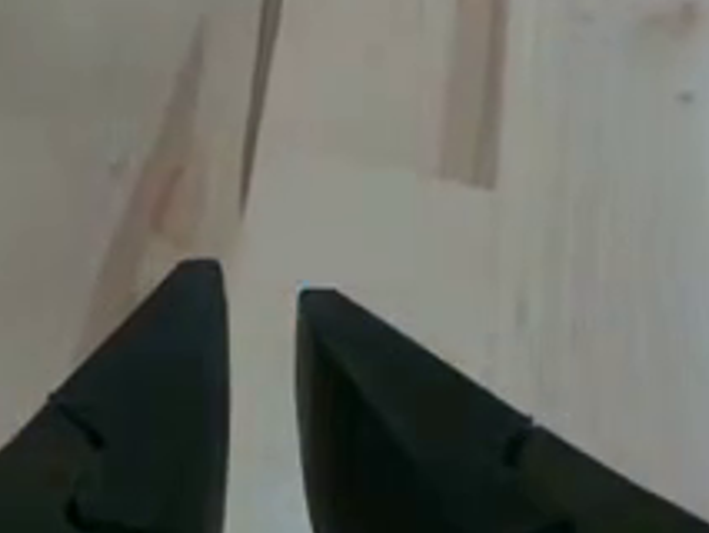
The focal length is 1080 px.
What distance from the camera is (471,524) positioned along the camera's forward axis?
0.07 meters

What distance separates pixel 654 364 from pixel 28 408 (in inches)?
4.08

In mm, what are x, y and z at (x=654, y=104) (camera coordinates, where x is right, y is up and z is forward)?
(55, 31, 212)

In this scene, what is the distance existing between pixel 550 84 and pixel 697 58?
1.19 inches

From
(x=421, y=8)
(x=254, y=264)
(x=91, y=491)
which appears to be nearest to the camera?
(x=91, y=491)

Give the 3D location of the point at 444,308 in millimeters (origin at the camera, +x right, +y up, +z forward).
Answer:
(14, -7, 190)

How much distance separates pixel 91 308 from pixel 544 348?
0.08 metres

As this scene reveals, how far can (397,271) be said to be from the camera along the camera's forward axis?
7.50 inches

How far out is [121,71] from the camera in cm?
19.4

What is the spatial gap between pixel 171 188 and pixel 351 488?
0.11 m

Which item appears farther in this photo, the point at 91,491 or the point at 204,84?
the point at 204,84

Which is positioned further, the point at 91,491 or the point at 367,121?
the point at 367,121

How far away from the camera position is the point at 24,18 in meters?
0.19

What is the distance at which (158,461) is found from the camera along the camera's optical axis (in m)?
0.07

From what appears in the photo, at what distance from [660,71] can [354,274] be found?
7.4 centimetres

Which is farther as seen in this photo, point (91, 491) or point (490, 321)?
point (490, 321)

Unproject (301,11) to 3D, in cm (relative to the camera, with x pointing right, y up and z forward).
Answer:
(-1.0, 4.9, 20.5)

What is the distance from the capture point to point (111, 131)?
189 millimetres

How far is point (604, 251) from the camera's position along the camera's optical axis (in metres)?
0.20

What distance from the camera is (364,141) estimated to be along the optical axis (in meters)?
0.20

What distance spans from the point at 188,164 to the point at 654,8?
98 mm

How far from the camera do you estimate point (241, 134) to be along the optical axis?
194mm

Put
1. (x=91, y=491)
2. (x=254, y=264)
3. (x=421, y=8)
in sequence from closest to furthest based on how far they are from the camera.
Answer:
(x=91, y=491) → (x=254, y=264) → (x=421, y=8)
